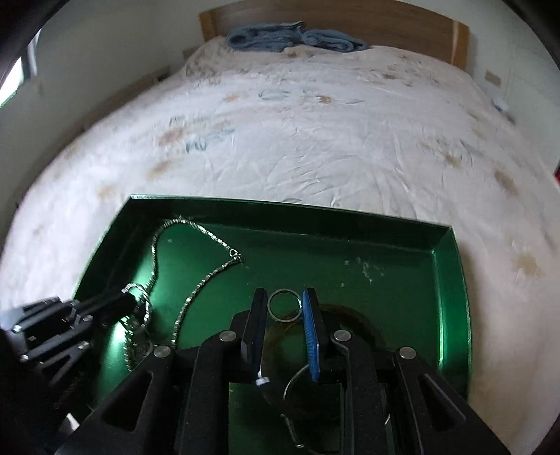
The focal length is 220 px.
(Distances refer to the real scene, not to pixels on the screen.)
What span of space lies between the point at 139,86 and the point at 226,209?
5.961 feet

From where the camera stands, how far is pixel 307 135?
259 mm

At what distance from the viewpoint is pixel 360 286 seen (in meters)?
0.140

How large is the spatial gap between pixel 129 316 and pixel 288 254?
133 millimetres

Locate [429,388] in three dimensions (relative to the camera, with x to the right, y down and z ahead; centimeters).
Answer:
(4.5, 4.7, 4.3)

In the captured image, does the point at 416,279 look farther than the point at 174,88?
No

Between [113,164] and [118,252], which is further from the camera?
[113,164]

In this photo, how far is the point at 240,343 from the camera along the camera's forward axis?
7.2cm

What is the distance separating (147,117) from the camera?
0.459m

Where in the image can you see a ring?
(284, 305)

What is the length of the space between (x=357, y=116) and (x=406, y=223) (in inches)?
9.76

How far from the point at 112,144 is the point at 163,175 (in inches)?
14.37

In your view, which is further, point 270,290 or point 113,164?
point 113,164

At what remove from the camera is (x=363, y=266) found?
0.487ft

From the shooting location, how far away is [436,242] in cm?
13.9

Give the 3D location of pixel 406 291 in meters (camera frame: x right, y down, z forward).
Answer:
(0.087, 0.038, 0.134)

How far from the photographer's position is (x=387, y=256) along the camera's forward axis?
0.150 m

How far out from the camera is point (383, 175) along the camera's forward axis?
0.666 feet
